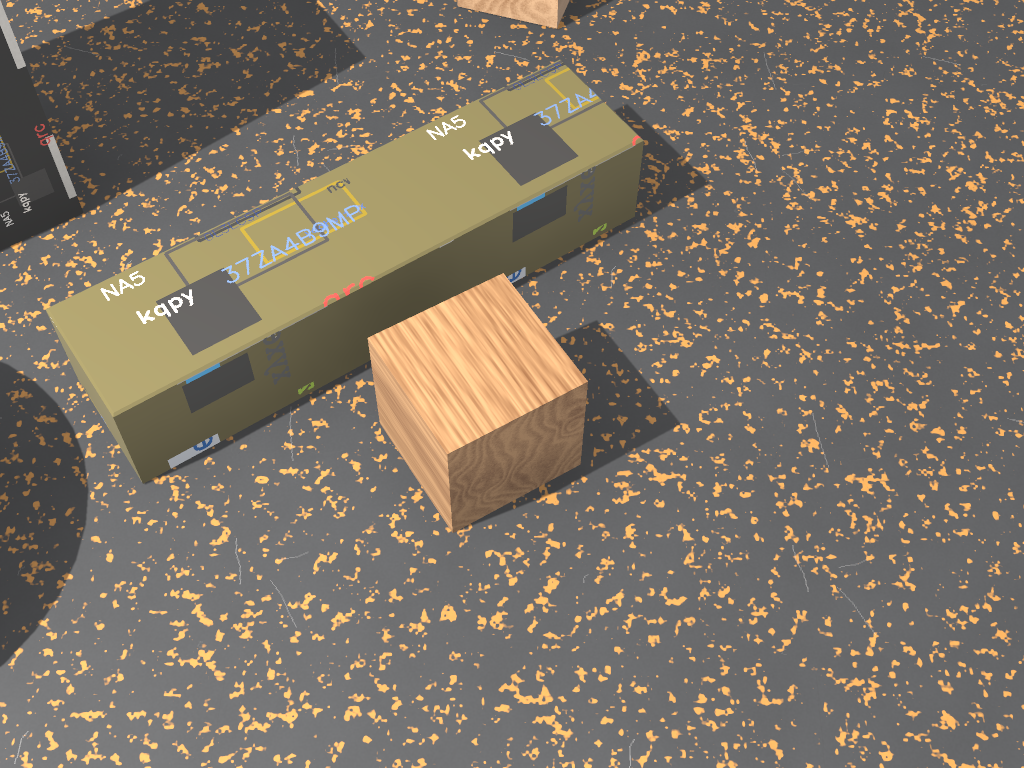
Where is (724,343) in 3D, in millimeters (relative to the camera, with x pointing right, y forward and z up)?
(69, 437, 13)

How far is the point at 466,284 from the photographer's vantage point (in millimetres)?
434

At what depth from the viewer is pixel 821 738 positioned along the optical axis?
14.31 inches

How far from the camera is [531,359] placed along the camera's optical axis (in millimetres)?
378

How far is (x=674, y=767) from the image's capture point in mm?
359

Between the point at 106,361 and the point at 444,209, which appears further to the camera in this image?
the point at 444,209

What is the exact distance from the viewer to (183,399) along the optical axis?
15.29 inches

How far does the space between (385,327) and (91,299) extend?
0.292 feet

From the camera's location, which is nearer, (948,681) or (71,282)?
(948,681)

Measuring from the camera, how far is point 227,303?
397 millimetres

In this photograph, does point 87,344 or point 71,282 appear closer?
point 87,344

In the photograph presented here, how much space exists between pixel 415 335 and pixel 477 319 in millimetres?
19

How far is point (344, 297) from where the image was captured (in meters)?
0.40

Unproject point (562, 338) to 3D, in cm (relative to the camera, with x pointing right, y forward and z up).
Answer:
(1.7, 43.8, 1.5)

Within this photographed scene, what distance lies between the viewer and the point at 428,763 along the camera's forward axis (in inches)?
14.14

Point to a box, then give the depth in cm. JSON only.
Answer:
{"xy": [345, 265], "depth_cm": 40.5}

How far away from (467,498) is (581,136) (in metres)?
0.13

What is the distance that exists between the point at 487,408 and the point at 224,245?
103mm
